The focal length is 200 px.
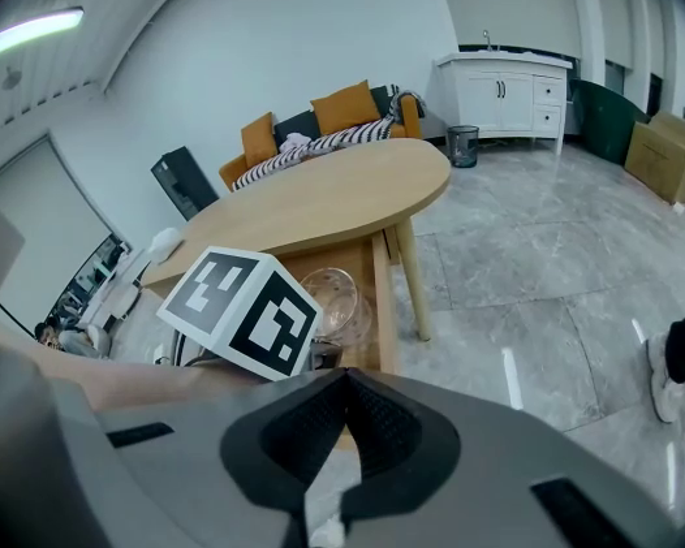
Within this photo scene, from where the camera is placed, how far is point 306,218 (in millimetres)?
317

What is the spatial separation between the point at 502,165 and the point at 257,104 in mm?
2260

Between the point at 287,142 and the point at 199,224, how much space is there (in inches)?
56.71

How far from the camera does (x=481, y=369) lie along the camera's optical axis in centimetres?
44.2

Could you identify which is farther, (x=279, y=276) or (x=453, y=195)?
(x=453, y=195)

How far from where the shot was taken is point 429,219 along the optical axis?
93.2 cm

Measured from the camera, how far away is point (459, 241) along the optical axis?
77.0 cm

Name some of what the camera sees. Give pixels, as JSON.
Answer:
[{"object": "glass", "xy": [335, 302]}]

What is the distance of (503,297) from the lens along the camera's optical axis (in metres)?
0.544

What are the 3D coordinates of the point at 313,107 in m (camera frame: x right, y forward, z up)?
(-0.269, 1.438, 1.476)

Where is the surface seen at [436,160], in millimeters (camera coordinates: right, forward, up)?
(178, 322, 216)

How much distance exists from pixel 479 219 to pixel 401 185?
78.2 centimetres

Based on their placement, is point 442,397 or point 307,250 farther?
point 307,250

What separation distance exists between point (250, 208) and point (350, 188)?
282mm

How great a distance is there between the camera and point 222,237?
0.409 m

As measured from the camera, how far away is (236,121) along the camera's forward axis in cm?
166.8

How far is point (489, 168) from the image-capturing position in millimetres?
1106
